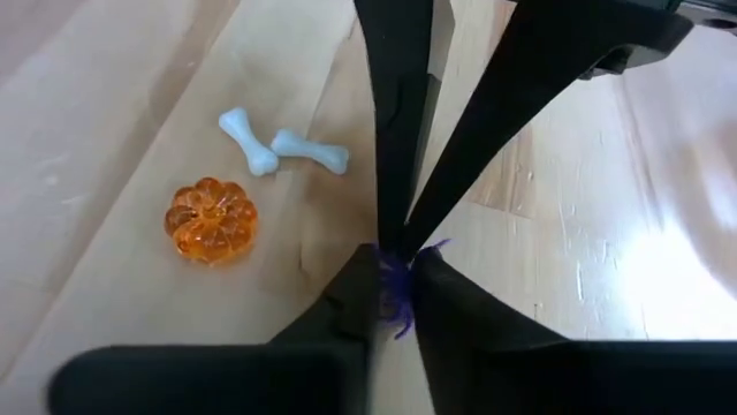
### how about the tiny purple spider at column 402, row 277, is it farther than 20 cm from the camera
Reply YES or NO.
NO.

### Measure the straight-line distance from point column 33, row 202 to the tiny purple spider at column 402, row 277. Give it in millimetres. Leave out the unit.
89

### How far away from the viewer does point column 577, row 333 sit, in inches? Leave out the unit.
4.2

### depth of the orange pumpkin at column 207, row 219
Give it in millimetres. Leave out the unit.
90

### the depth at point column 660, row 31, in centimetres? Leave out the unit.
6.7

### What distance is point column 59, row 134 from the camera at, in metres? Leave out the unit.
0.094

